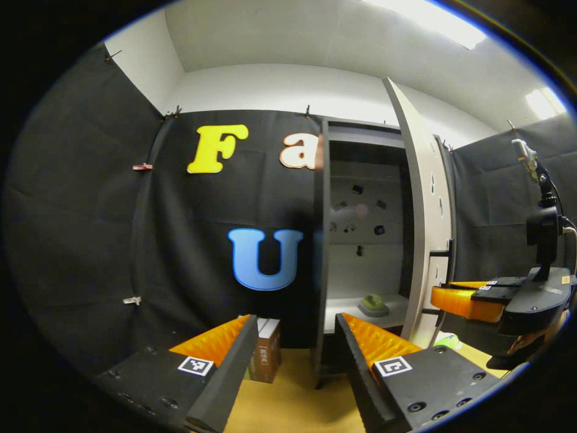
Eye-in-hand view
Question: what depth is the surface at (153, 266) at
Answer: roughly 75.9 cm

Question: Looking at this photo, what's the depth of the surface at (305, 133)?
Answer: roughly 104.1 cm

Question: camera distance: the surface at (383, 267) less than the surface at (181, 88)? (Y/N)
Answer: Y

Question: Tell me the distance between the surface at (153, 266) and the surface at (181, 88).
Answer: roughly 146.7 cm

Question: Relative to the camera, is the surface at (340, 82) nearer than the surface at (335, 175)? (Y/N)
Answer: N

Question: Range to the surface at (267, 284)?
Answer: roughly 88.9 cm

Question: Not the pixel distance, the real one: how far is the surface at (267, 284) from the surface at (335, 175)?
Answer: roughly 64.7 cm

